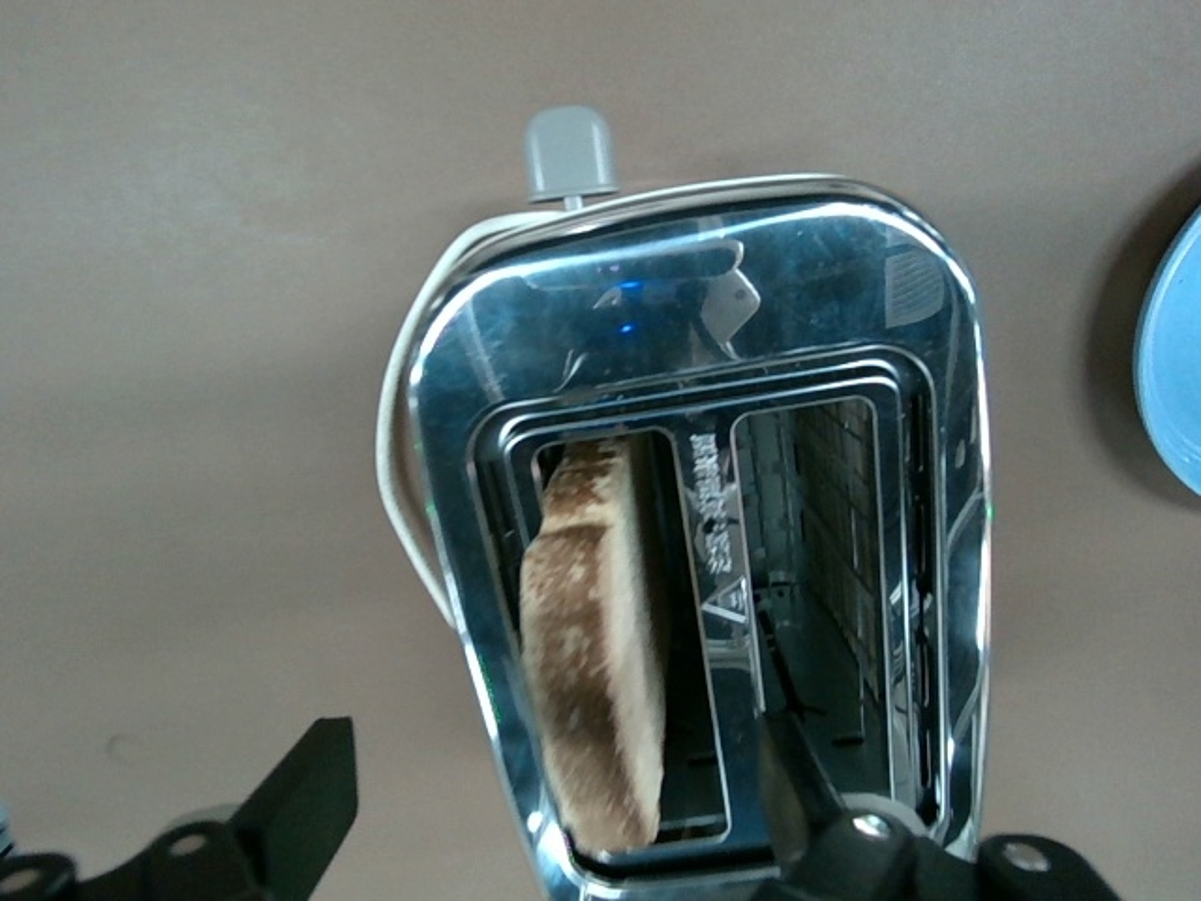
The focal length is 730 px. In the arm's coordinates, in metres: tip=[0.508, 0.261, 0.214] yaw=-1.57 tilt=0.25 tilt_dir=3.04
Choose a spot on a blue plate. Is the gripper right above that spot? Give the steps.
Blue plate: pixel (1170, 327)
Where the gripper would land: (560, 733)
Gap right in the image ~ 0.278 m
Gap up in the image ~ 0.051 m
Image right, in the arm's axes = (cos(yaw), sin(yaw)) = (cos(-1.57), sin(-1.57)) = (0.001, -1.000)
Image up, in the arm's axes = (-sin(yaw), cos(yaw)) = (1.000, 0.001)
Move = gap right * image right + gap up * image up = 0.278 * (0.001, -1.000) + 0.051 * (1.000, 0.001) = (0.051, -0.278) m
Target = tip + move = (0.508, 0.261) + (0.051, -0.278) = (0.559, -0.017) m
Distance to move = sqrt(0.051**2 + (-0.278)**2) = 0.283 m
Lined up (within 0.02 m)? 0.283 >= 0.02, so no
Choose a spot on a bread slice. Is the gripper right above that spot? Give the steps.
Bread slice: pixel (590, 624)
Where the gripper would land: (560, 733)
Gap right in the image ~ 0.008 m
Gap up in the image ~ 0.025 m
Image right, in the arm's axes = (cos(yaw), sin(yaw)) = (cos(-1.57), sin(-1.57)) = (0.001, -1.000)
Image up, in the arm's axes = (-sin(yaw), cos(yaw)) = (1.000, 0.001)
Move = gap right * image right + gap up * image up = 0.008 * (0.001, -1.000) + 0.025 * (1.000, 0.001) = (0.025, -0.008) m
Target = tip + move = (0.508, 0.261) + (0.025, -0.008) = (0.533, 0.253) m
Distance to move = sqrt(0.025**2 + (-0.008)**2) = 0.026 m
Lined up (within 0.02 m)? 0.026 >= 0.02, so no
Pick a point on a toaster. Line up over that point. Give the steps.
Toaster: pixel (777, 327)
Where the gripper would land: (560, 733)
Gap right in the image ~ 0.053 m
Gap up in the image ~ 0.083 m
Image right, in the arm's axes = (cos(yaw), sin(yaw)) = (cos(-1.57), sin(-1.57)) = (0.001, -1.000)
Image up, in the arm's axes = (-sin(yaw), cos(yaw)) = (1.000, 0.001)
Move = gap right * image right + gap up * image up = 0.053 * (0.001, -1.000) + 0.083 * (1.000, 0.001) = (0.083, -0.053) m
Target = tip + move = (0.508, 0.261) + (0.083, -0.053) = (0.591, 0.208) m
Distance to move = sqrt(0.083**2 + (-0.053)**2) = 0.098 m
Already lined up (within 0.02 m)? 0.098 >= 0.02, so no
